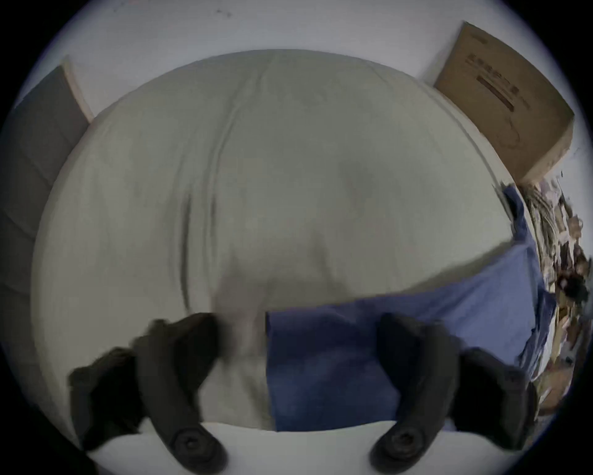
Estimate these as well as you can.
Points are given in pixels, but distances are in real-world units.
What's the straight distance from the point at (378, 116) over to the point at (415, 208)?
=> About 146mm.
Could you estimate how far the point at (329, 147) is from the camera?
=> About 147mm.
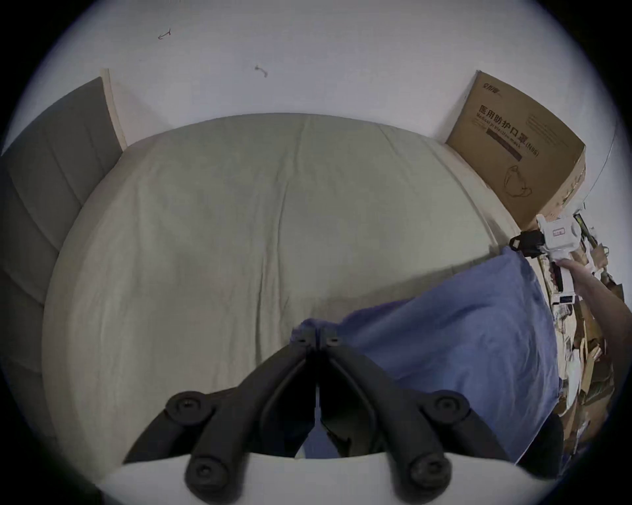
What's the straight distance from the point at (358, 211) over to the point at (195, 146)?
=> About 448mm.
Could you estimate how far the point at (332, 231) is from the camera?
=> About 259mm.
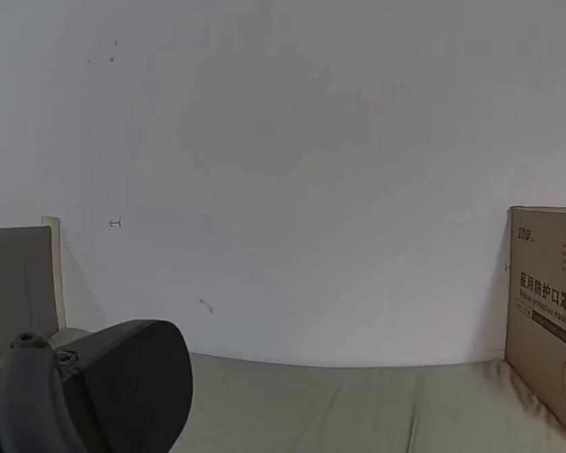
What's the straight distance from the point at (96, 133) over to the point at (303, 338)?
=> About 960mm.
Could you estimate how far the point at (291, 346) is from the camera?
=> About 1190mm.
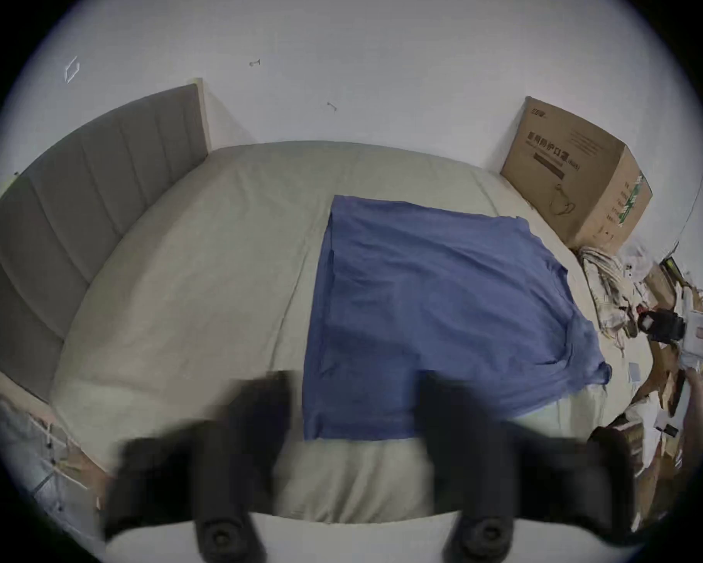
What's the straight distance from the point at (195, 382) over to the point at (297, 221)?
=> About 349mm.
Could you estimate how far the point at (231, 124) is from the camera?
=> About 741mm.
